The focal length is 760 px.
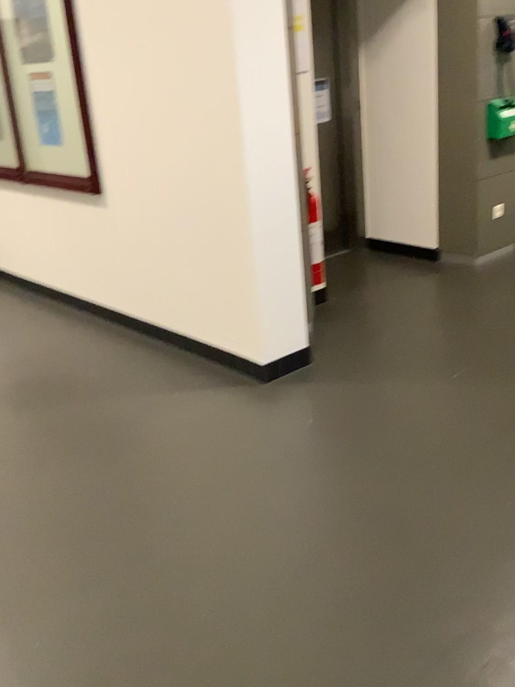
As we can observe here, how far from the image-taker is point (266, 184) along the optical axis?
3.39m

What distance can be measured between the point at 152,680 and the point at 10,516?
103 centimetres

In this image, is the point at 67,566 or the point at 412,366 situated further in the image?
the point at 412,366

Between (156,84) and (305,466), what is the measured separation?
1888mm

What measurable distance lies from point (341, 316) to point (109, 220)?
1433mm

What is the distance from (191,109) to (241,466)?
5.19 feet

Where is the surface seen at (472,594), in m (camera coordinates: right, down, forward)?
(0.60, 0.70, 2.15)

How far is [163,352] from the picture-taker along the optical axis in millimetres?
4125

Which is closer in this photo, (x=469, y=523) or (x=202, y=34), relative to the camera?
(x=469, y=523)

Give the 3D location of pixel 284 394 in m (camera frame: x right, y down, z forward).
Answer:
(0.12, 0.24, 3.51)

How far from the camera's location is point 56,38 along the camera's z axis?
13.2ft

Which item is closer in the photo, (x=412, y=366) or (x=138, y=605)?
(x=138, y=605)

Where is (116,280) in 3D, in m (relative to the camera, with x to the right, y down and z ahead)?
(-0.80, -0.36, 4.33)

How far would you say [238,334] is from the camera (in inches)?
141

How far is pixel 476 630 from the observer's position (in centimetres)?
203

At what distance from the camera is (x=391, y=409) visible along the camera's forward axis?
3.29 m

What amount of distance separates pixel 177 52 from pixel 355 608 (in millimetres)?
2402

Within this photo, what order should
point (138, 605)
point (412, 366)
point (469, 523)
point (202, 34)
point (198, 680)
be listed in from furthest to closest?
1. point (412, 366)
2. point (202, 34)
3. point (469, 523)
4. point (138, 605)
5. point (198, 680)

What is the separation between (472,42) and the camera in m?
4.70

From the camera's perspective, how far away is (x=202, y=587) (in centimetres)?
230

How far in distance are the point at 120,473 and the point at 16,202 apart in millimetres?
2704

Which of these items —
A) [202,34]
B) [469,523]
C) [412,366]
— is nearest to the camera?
[469,523]

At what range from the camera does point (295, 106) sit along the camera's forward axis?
4240 millimetres
